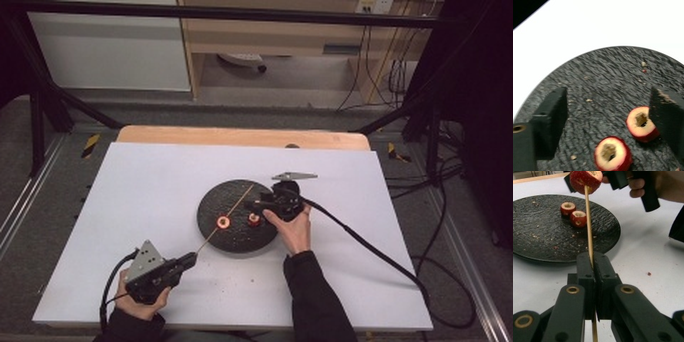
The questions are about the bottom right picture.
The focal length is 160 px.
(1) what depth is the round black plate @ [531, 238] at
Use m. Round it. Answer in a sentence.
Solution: Measured from the camera, the round black plate @ [531, 238] is 0.22m away.
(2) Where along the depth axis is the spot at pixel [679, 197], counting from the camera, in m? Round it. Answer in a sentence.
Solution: The spot at pixel [679, 197] appears at a camera distance of 0.25m.
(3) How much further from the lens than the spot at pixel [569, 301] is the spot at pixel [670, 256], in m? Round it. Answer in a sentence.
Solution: With the spot at pixel [569, 301] set to zero depth, the spot at pixel [670, 256] sits at 0.21m.
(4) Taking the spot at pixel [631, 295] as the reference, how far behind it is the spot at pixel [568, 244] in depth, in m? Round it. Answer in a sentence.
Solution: Along the optical axis, the spot at pixel [568, 244] is offset behind the spot at pixel [631, 295] by 0.16m.
